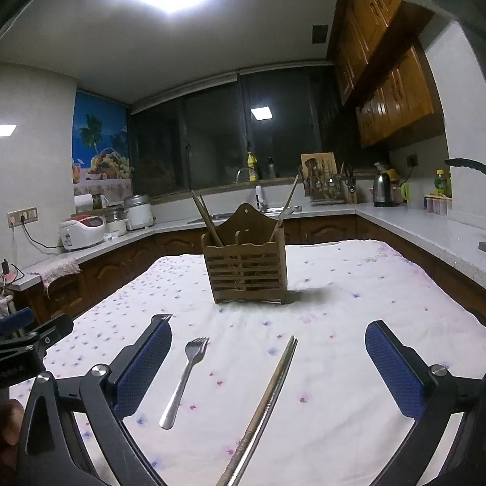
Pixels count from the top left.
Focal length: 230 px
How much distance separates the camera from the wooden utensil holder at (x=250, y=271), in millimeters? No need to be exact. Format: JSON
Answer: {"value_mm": 438}
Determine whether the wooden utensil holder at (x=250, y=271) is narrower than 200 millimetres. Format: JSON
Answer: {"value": true}
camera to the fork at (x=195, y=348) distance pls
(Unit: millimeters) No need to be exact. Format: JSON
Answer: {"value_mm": 316}
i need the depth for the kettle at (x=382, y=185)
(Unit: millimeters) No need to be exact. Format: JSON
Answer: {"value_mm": 1449}
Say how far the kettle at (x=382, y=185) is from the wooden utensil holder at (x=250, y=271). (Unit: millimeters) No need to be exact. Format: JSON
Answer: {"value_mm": 1414}
